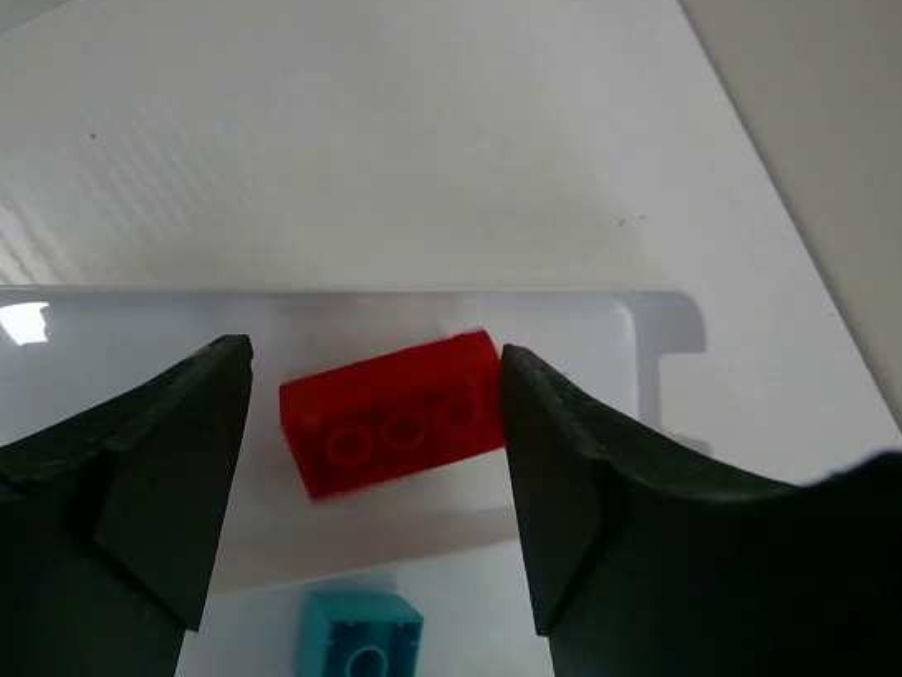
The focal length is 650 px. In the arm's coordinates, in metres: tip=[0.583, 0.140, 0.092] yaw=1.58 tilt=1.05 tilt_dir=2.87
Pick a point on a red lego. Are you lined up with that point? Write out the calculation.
Red lego: pixel (409, 411)
Going straight down, the gripper lands at: (290, 357)
Offset right in the picture ≈ 0.020 m
Offset up in the picture ≈ -0.014 m
Picture right, in the arm's axes = (cos(yaw), sin(yaw)) = (cos(1.58), sin(1.58)) = (-0.009, 1.000)
Picture up, in the arm's axes = (-sin(yaw), cos(yaw)) = (-1.000, -0.009)
Move = offset right × picture right + offset up × picture up = 0.020 × (-0.009, 1.000) + (-0.014) × (-1.000, -0.009) = (0.014, 0.020) m
Target = tip + move = (0.583, 0.140) + (0.014, 0.020) = (0.597, 0.160) m
Length of the move = √(0.014² + 0.020²) = 0.024 m
Lined up (within 0.02 m)? 0.024 ≥ 0.02, so no
